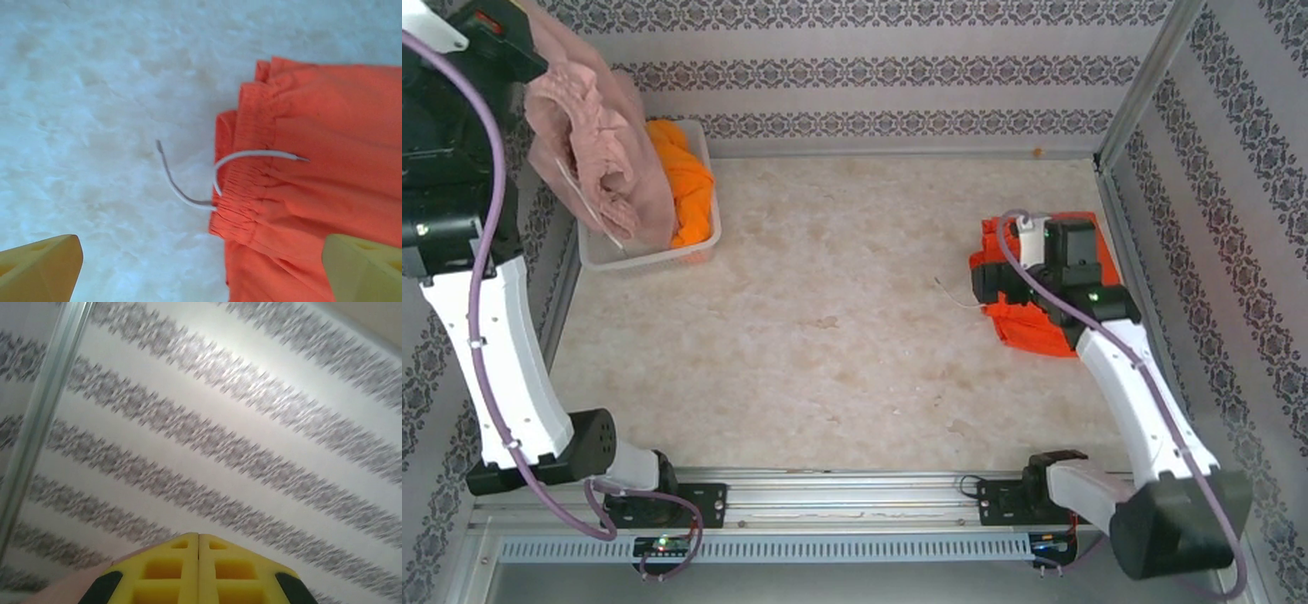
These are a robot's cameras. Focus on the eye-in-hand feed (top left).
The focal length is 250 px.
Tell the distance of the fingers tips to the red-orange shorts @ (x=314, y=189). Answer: 18.6cm in a straight line.
